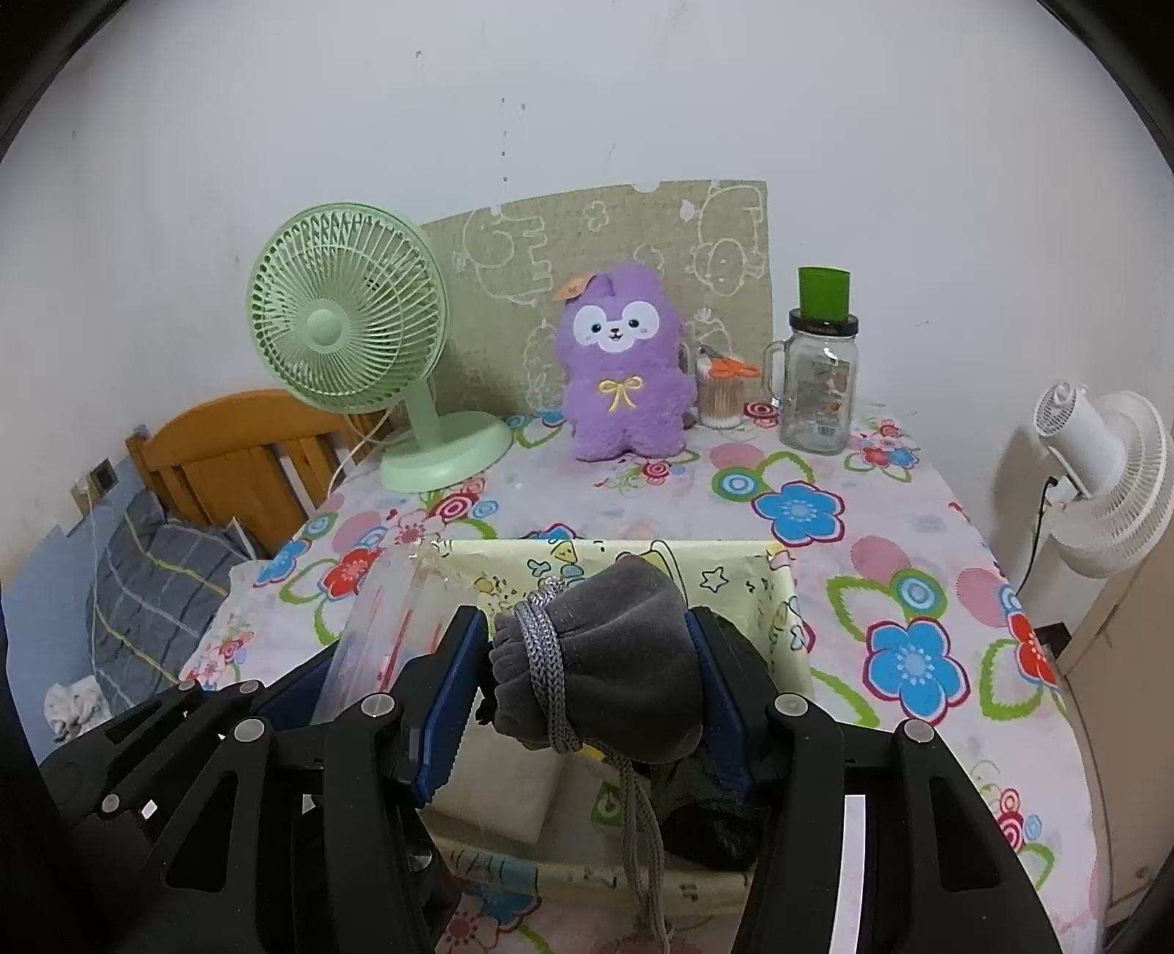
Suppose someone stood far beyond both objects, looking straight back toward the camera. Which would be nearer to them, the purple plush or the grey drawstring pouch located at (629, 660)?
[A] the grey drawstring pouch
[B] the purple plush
B
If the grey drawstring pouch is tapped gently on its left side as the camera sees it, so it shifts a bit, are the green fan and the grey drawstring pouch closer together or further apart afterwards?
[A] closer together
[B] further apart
B
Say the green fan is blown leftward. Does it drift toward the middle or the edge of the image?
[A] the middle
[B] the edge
B
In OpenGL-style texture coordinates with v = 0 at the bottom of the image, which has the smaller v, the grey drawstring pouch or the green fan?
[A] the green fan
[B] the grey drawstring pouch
B
